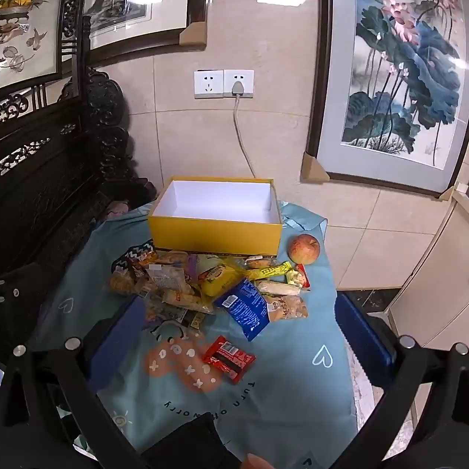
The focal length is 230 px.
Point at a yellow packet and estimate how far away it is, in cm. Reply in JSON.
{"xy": [255, 274], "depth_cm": 50.3}
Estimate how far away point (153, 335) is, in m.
0.402
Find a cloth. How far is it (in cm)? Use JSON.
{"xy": [290, 412], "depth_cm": 29.0}
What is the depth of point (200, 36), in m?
0.435
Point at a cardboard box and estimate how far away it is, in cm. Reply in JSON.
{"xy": [218, 212], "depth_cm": 73.9}
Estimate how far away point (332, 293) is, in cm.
50.0
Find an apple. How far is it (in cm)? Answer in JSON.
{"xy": [304, 247], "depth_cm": 54.1}
